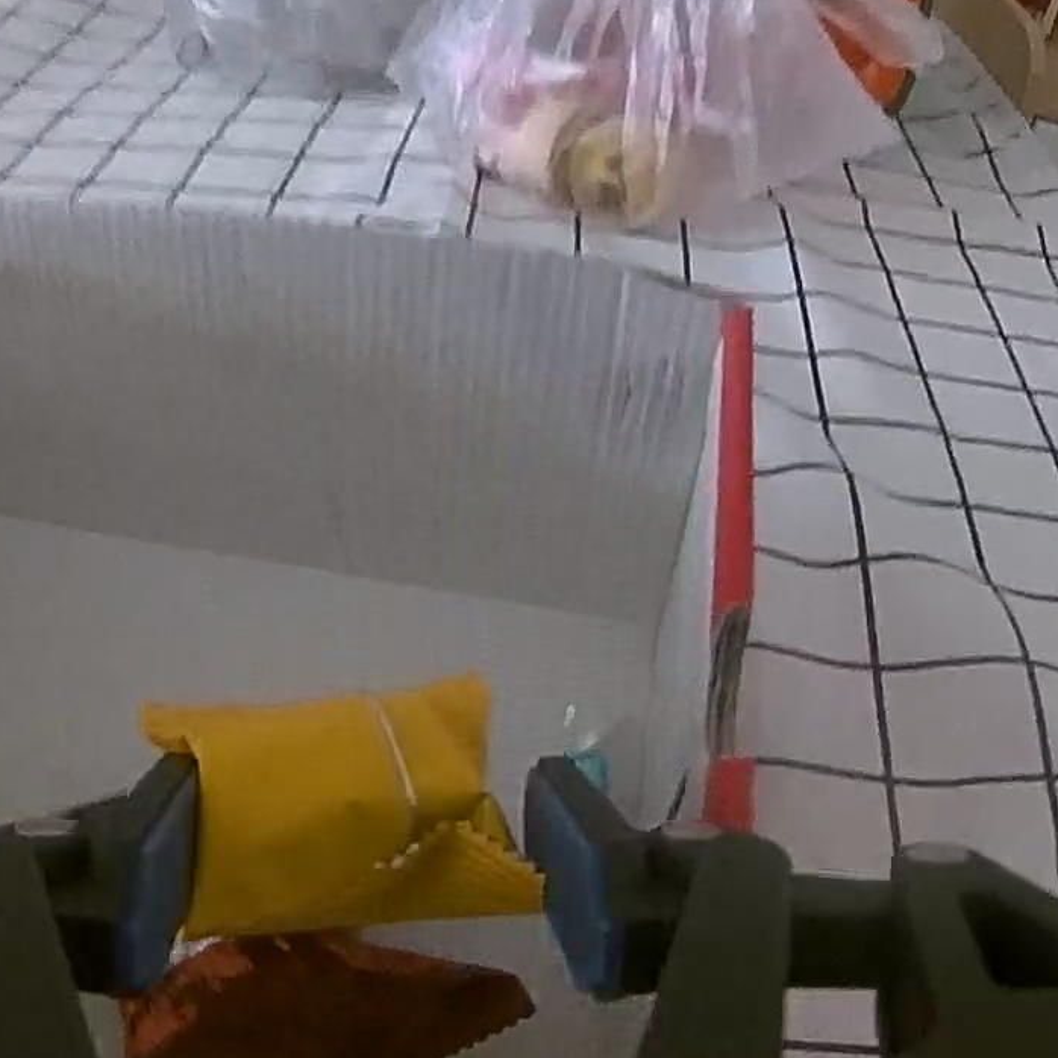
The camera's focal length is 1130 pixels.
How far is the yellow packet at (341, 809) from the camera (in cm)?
13.9
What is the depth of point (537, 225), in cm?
45.1
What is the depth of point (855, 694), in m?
0.278
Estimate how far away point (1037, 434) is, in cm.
35.8
